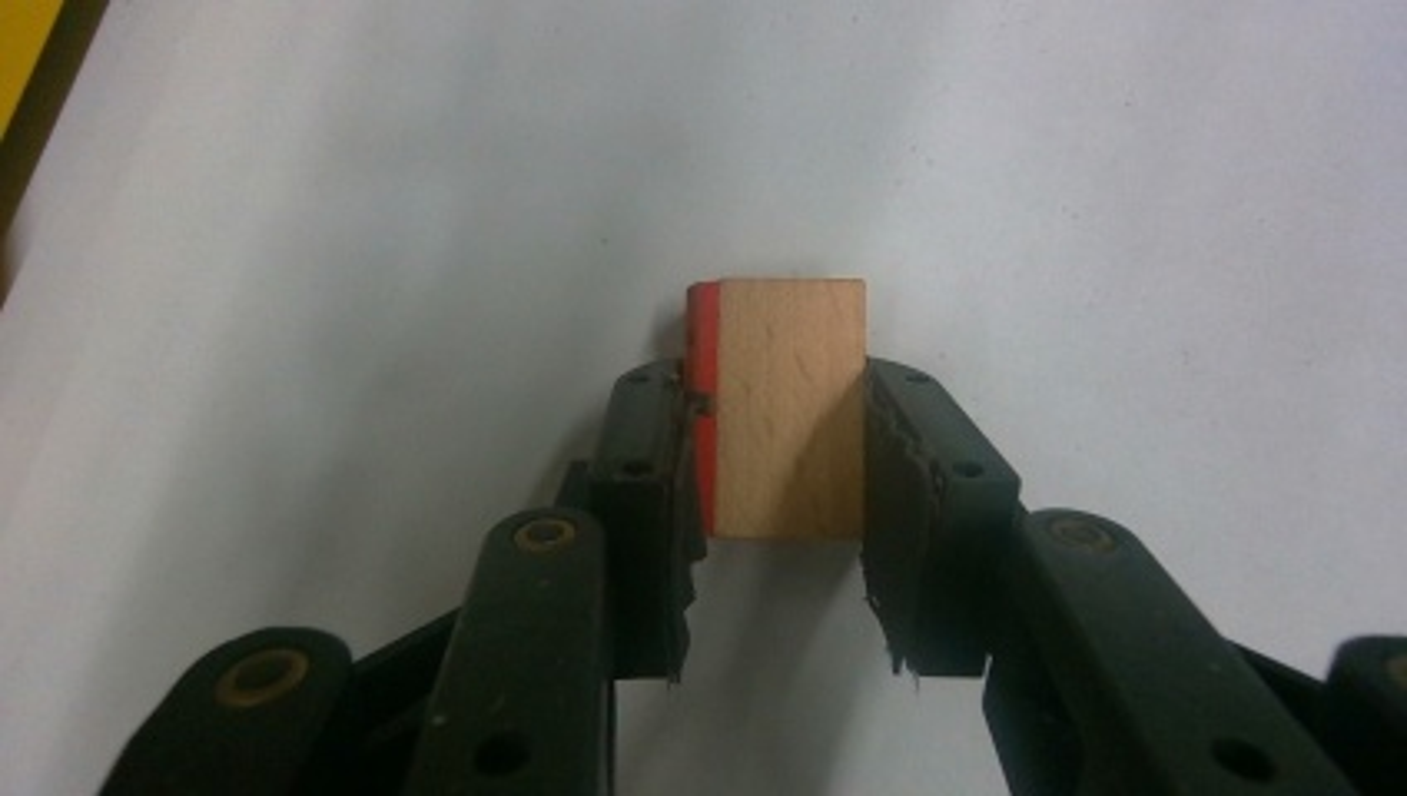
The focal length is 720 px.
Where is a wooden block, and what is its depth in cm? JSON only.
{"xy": [788, 389], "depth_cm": 8.6}
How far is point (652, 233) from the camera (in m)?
0.12
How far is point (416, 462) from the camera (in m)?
0.11
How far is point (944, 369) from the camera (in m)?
0.11
